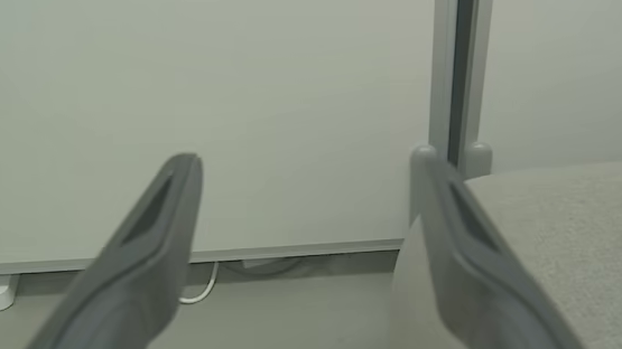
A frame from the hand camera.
(1) I need to know which is nearer the camera, pixel (605, 311) or pixel (254, 217).
Solution: Pixel (605, 311).
(2) What's the as-the-crow-flies distance from pixel (605, 311) to pixel (254, 217)? Roughly is fine.
Solution: 23 inches.
(3) Could you estimate how far pixel (159, 121) is from the camera? Roughly is fine.
Solution: 30 inches.
(4) Is pixel (343, 15) less than 38 inches away from where the picture was taken? Answer yes or no.
Solution: Yes.
(5) How far off is pixel (305, 128) from whoever took this picture? Roughly is fine.
Solution: 31 inches.
(6) What's the camera depth reading for pixel (81, 98)? Roughly is fine.
Solution: 29 inches.
